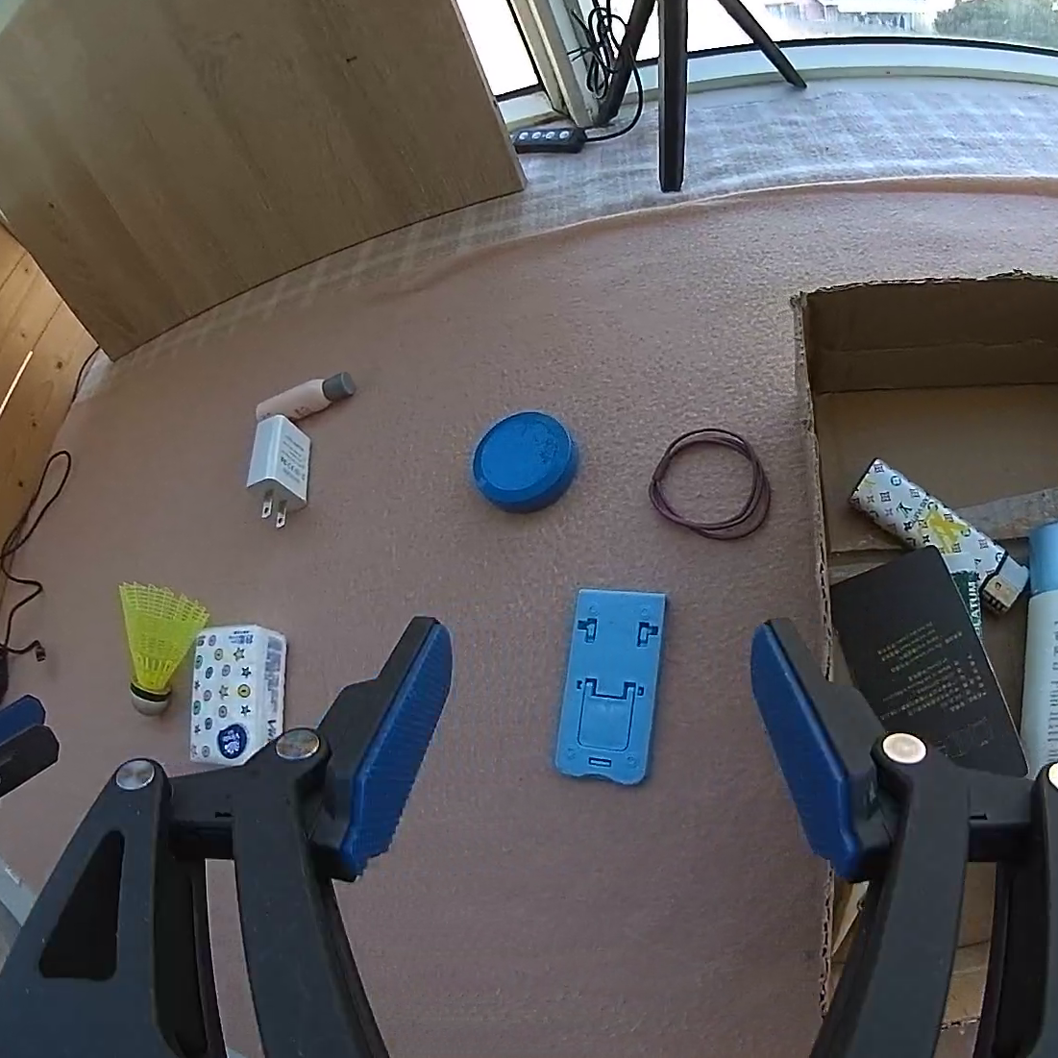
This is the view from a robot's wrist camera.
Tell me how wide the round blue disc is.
4.9 cm
